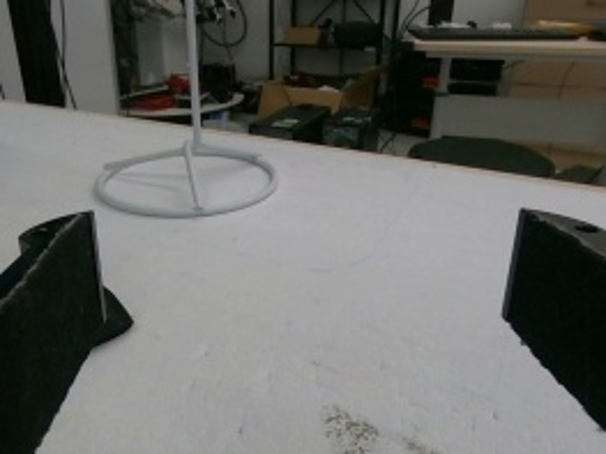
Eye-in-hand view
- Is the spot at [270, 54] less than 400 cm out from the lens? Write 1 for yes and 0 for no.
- 1
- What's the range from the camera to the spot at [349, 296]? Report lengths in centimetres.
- 24.6 cm
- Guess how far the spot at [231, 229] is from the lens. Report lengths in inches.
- 12.0 in
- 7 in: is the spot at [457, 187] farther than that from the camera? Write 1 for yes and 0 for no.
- 1
